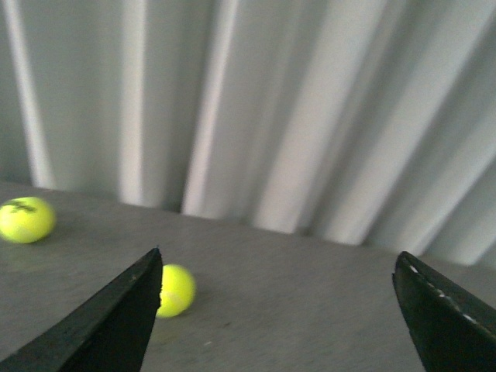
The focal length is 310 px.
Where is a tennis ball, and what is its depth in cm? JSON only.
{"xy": [26, 217], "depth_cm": 43.9}
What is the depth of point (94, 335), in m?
0.064
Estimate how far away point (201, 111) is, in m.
0.512
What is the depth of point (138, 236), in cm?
54.8
